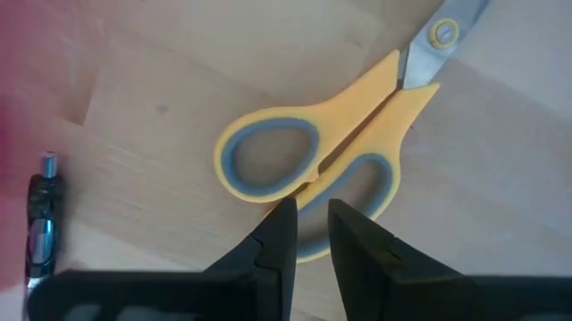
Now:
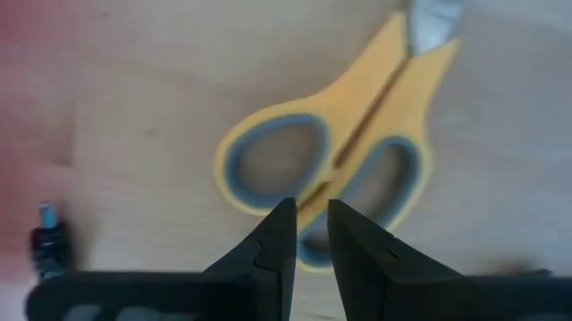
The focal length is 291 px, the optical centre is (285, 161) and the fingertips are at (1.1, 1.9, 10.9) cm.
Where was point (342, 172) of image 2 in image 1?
[324, 177]
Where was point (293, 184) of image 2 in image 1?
[281, 179]
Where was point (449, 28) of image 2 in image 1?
[435, 72]
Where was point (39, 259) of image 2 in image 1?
[34, 203]
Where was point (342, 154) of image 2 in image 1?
[327, 161]
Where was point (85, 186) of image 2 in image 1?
[90, 146]
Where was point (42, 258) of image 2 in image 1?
[36, 203]
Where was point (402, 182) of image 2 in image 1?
[374, 193]
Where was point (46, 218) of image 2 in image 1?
[47, 167]
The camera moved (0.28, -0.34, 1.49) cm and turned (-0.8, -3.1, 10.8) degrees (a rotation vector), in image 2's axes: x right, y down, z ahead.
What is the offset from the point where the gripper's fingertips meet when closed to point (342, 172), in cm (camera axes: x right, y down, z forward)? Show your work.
Match in image 1: (324, 177)
Lens distortion: small
With the camera's turn undone = (324, 177) rotated by (0.8, 3.1, -10.8) degrees = (342, 164)
Parallax in y = 164 - 172 = -8 px, too small to triangulate
Depth ≈ 11.4 cm
Right of the camera = (x - centre x) · depth / focal length = (342 - 285) · 11.4 / 291 = 2.2 cm
Down from the camera = (y - centre y) · depth / focal length = (172 - 161) · 11.4 / 291 = 0.4 cm
From the fingertips = (right, down, depth) - fingertips = (2.2, 0.4, 11.4) - (1.1, 1.9, 10.9) = (1.1, -1.5, 0.5) cm
If I closed now, would that point be between the fingertips? maybe
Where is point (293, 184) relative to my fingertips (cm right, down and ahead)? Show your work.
Match in image 1: (281, 179)
Lens distortion: small
With the camera's turn undone = (281, 179) rotated by (0.8, 3.1, -10.8) degrees = (300, 174)
Parallax in y = 174 - 184 = -10 px
Pixels from centre = 174 - 161 = 13 px
Depth = (focal length · move down - pixels from centre · move ahead) / parallax = (291 · (-0.34) - 13 · 1.49) / (-10) = (-98.94 - 19.37) / (-10) = -118.31 / (-10) = 11.8 cm
Right of the camera = (x - centre x) · depth / focal length = (293 - 285) · 11.8 / 291 = 0.3 cm
Down from the camera = (y - centre y) · depth / focal length = (184 - 161) · 11.8 / 291 = 0.9 cm
From the fingertips = (right, down, depth) - fingertips = (0.3, 0.9, 11.8) - (1.1, 1.9, 10.9) = (-0.8, -1.0, 0.9) cm
If I closed now, would that point be between the fingertips? maybe
